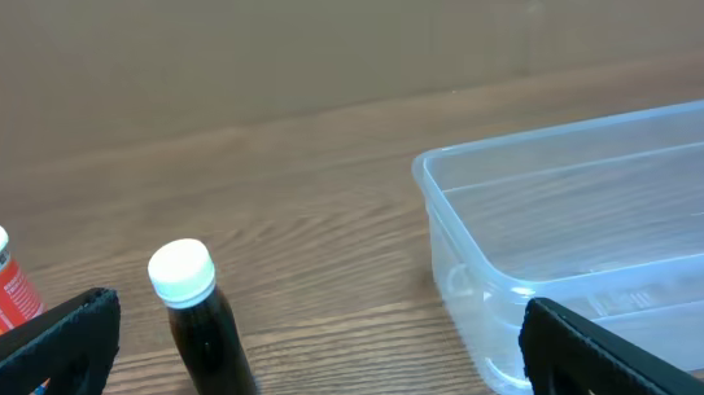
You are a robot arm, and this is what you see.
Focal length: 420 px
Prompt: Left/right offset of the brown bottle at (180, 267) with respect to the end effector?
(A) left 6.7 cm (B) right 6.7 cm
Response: (A)

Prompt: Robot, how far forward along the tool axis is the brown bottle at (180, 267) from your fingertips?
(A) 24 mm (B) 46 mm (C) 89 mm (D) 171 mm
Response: (C)

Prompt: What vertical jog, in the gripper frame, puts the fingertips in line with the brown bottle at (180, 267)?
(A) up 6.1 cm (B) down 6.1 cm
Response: (B)

